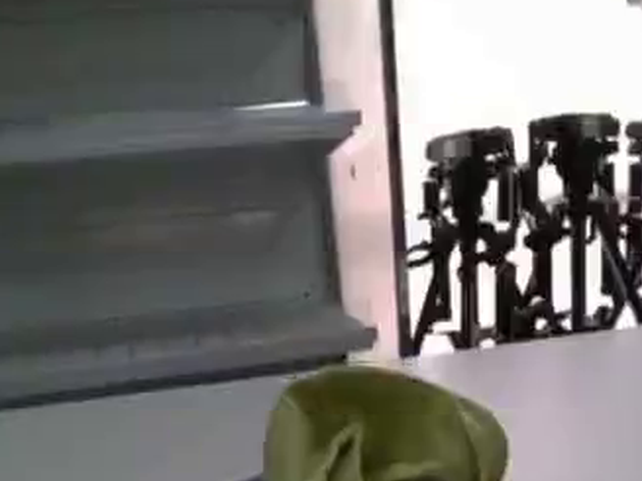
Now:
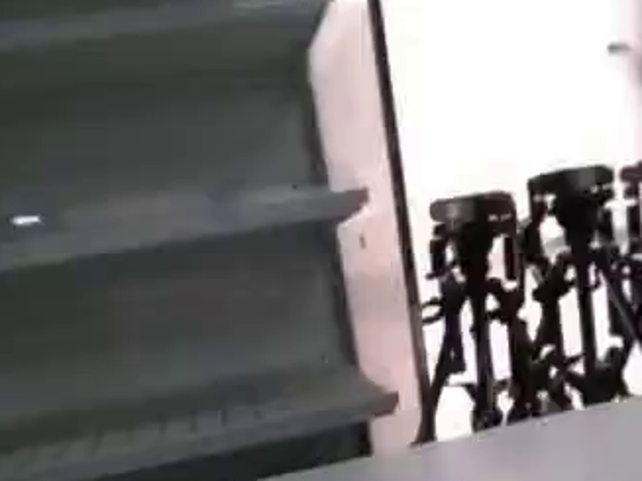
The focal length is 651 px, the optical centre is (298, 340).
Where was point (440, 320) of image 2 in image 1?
[428, 264]
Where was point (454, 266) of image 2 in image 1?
[446, 207]
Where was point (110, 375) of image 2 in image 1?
[87, 296]
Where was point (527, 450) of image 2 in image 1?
[508, 374]
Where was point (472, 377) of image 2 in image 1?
[456, 325]
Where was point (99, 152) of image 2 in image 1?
[87, 60]
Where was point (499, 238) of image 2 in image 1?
[495, 179]
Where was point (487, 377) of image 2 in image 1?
[471, 322]
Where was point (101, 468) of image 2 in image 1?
[68, 382]
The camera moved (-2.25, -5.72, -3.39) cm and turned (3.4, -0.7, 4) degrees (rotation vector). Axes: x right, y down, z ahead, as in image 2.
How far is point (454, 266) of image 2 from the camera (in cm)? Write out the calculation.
Match in image 1: (446, 207)
Lens distortion: small
Without the rotation = (446, 207) rotated by (-3.4, 0.7, -4) degrees = (445, 236)
Shift in y = 236 − 266 = -30 px
Pixels from centre = 236 − 340 = -104 px
Depth = (focal length × move down − pixels from centre × move ahead) ÷ shift = (651 × (-5.72) − (-104) × (-3.39)) ÷ (-30) = (-3723.72 − 352.56) ÷ (-30) = -4076.28 ÷ (-30) = 135.9 cm
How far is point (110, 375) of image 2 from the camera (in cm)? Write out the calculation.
Match in image 1: (87, 296)
Lens distortion: small
Without the rotation = (87, 296) rotated by (-3.4, 0.7, -4) degrees = (95, 349)
Shift in y = 349 − 375 = -26 px
Pixels from centre = 349 − 340 = 9 px
Depth = (focal length × move down − pixels from centre × move ahead) ÷ shift = (651 × (-5.72) − 9 × (-3.39)) ÷ (-26) = (-3723.72 − (-30.51)) ÷ (-26) = -3693.21 ÷ (-26) = 142.0 cm
